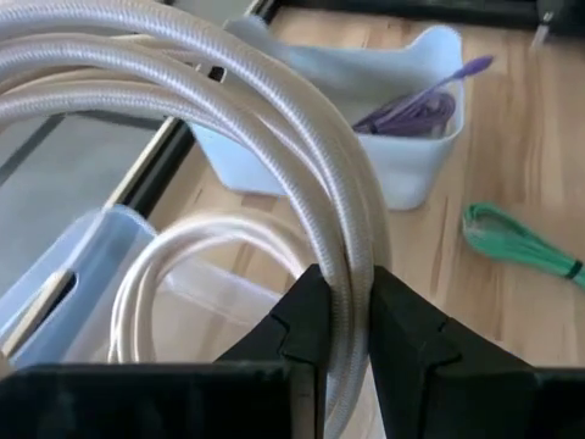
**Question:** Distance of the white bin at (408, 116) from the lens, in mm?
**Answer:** 303 mm

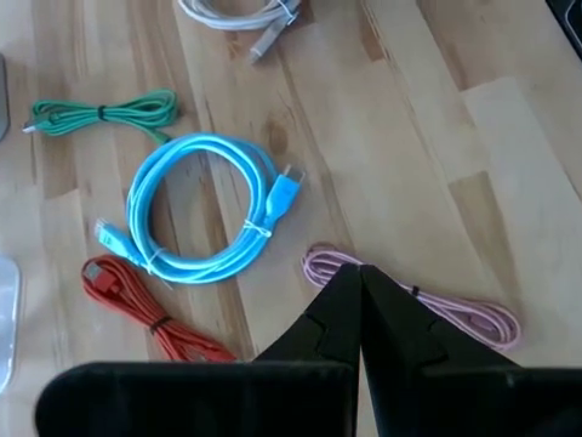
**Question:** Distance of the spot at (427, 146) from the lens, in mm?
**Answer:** 308 mm

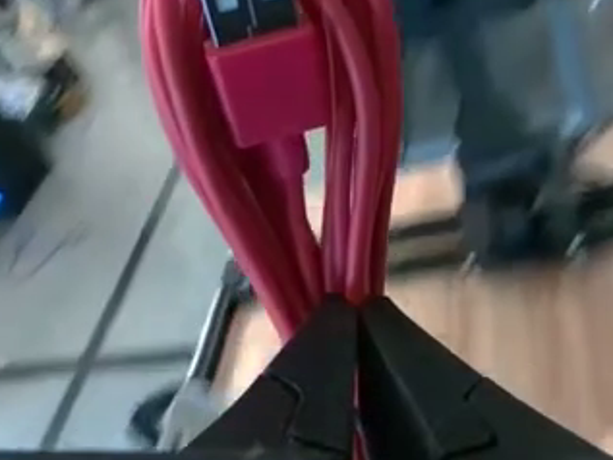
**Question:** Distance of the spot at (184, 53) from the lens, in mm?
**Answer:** 94 mm

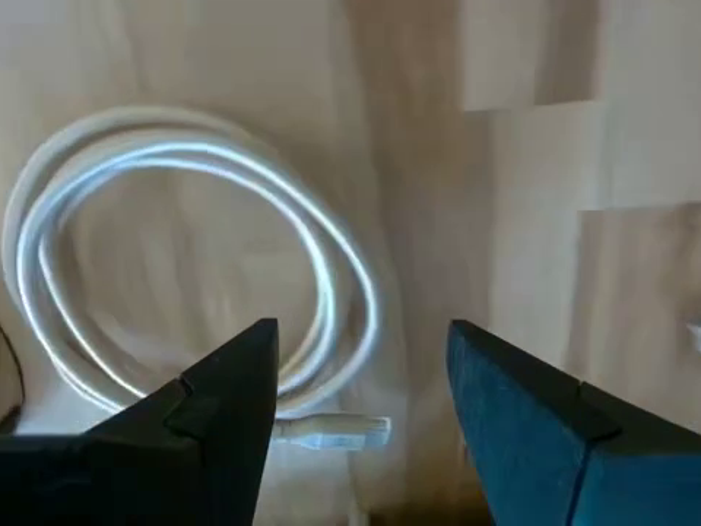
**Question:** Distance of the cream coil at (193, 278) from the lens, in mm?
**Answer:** 198 mm

